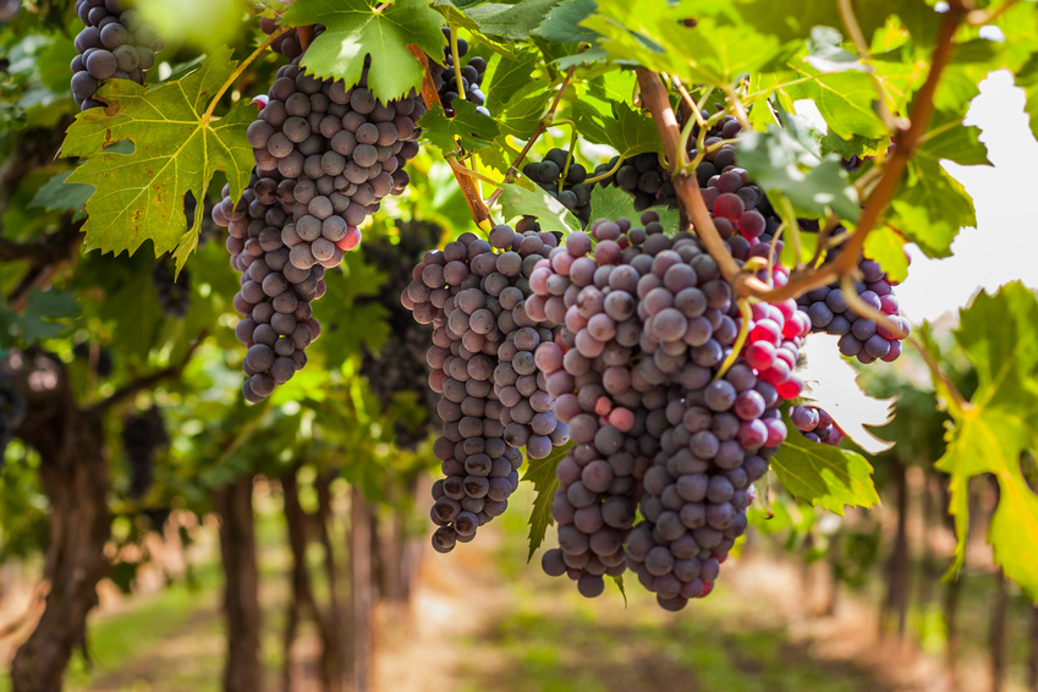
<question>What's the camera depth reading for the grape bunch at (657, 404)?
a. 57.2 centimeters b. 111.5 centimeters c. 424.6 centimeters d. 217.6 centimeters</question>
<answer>a. 57.2 centimeters</answer>
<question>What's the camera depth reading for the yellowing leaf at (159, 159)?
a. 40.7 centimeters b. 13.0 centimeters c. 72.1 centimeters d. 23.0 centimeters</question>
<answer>c. 72.1 centimeters</answer>
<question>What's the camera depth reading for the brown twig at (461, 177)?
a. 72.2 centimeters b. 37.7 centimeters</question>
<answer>a. 72.2 centimeters</answer>
